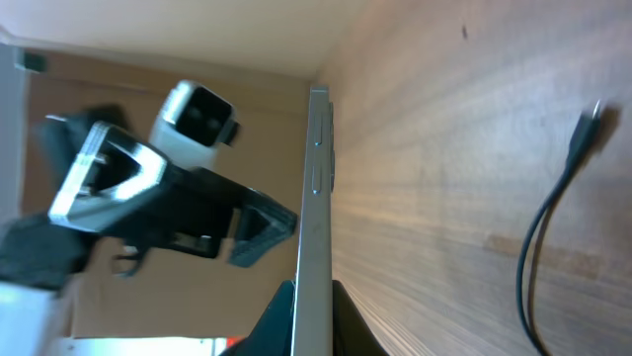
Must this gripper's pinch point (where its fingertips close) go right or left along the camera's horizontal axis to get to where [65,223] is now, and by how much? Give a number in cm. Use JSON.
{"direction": "left", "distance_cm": 14.4}

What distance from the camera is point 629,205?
181 millimetres

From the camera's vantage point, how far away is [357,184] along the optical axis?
1.844ft

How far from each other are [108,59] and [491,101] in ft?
3.07

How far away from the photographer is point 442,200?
33.9 centimetres

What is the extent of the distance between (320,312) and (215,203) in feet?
0.70

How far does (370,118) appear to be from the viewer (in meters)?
0.54

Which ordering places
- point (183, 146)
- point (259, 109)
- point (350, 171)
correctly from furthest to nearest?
point (259, 109) > point (350, 171) > point (183, 146)

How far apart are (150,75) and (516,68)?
0.89 metres

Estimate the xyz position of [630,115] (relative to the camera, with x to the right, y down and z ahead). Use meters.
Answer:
(0.184, -0.036, 0.184)

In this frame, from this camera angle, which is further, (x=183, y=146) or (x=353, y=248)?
(x=353, y=248)

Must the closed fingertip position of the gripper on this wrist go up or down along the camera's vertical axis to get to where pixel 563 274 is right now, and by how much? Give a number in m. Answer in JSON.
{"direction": "down", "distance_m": 0.030}

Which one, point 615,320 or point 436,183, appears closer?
point 615,320

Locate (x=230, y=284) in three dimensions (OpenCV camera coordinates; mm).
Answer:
(-233, 304, 908)

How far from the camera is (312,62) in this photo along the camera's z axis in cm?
86.6

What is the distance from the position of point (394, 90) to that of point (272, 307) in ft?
1.44

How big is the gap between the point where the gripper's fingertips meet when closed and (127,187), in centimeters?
12.7

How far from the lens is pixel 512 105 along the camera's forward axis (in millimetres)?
263

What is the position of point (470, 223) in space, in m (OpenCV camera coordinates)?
(0.147, 0.043, 0.297)

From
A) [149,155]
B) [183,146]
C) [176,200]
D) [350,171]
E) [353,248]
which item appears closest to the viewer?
[149,155]

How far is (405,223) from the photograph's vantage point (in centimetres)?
40.6

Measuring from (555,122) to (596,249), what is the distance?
89mm

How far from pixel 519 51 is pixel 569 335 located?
212 mm

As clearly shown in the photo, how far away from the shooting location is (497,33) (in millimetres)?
284

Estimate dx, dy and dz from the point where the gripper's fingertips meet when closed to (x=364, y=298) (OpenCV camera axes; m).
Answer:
(0.081, 0.153, 0.403)

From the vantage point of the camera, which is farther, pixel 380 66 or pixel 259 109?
pixel 259 109

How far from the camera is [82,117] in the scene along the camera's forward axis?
27.2 cm
